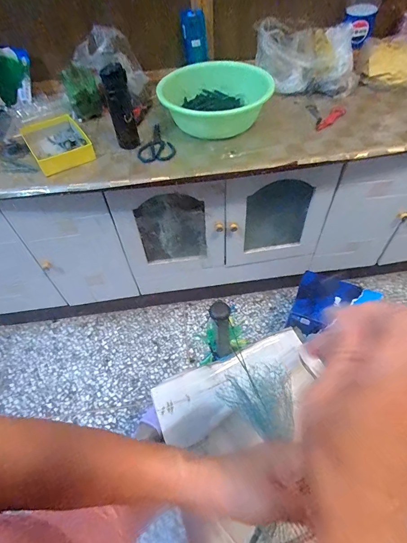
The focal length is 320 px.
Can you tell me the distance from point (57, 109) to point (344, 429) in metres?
1.16

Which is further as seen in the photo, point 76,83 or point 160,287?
point 160,287

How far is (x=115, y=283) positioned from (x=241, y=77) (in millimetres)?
841

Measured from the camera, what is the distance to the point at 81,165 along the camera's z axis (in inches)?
34.54

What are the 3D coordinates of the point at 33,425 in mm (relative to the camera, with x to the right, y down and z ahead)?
(-149, 135, 279)

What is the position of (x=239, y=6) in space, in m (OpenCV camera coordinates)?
(0.125, -0.926, 1.116)

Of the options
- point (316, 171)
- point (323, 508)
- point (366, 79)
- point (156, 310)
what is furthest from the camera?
point (156, 310)

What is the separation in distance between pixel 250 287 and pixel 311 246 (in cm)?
31.9

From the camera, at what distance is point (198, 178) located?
86.5 centimetres

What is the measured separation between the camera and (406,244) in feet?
4.15

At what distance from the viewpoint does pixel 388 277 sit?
1410mm

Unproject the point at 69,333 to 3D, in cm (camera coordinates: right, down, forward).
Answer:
(-56.5, 26.0, 134.5)

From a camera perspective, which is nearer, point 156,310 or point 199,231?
point 199,231

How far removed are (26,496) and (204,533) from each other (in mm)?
265

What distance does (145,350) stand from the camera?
130.7 centimetres

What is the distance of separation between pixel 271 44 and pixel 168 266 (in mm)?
807

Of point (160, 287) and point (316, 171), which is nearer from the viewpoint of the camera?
point (316, 171)

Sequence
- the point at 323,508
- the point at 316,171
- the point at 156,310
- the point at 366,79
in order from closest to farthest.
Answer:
the point at 323,508 < the point at 316,171 < the point at 366,79 < the point at 156,310

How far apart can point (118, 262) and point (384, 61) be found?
1151mm

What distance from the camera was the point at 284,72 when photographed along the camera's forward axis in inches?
41.59

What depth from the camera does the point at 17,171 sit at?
2.833ft

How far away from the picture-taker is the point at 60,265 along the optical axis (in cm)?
113.5

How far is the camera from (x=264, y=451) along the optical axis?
0.864ft
